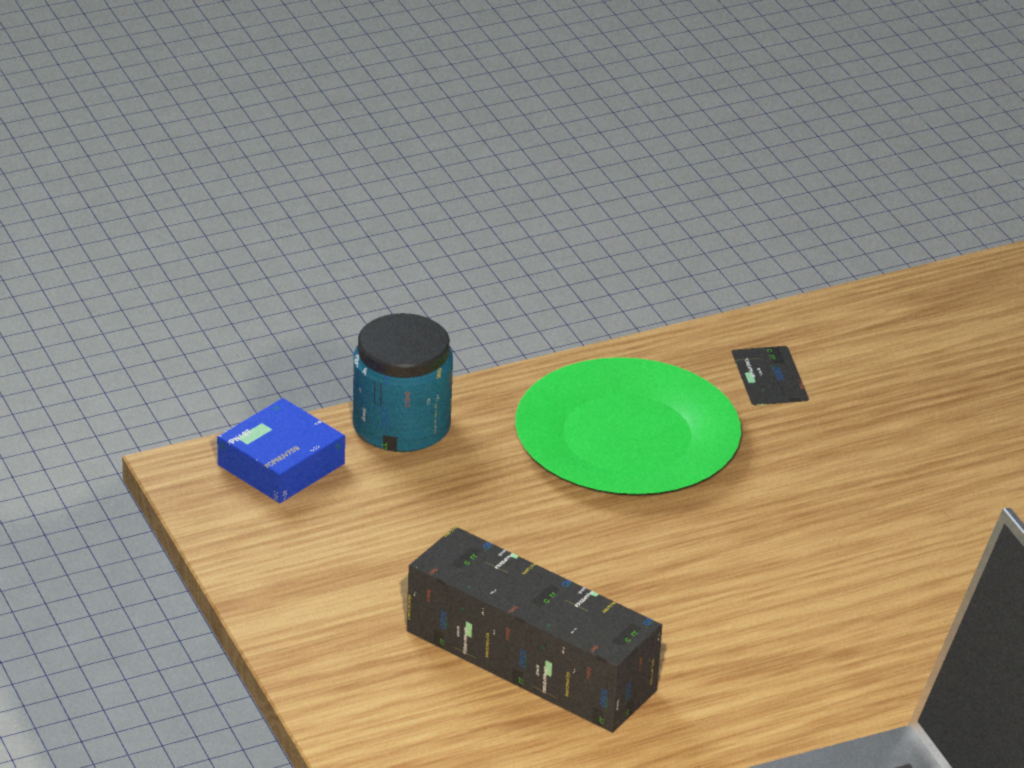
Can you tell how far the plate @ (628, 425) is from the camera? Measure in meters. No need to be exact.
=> ~3.3 m
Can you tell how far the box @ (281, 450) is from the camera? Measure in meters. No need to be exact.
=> ~3.2 m
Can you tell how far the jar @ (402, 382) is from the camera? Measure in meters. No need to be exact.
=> ~3.2 m
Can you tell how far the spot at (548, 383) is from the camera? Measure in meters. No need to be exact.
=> ~3.3 m
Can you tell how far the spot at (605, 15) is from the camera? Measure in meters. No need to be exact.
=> ~5.6 m
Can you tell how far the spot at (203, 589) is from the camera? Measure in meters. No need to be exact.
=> ~3.1 m
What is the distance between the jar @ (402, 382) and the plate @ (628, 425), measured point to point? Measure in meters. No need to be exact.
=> ~0.2 m
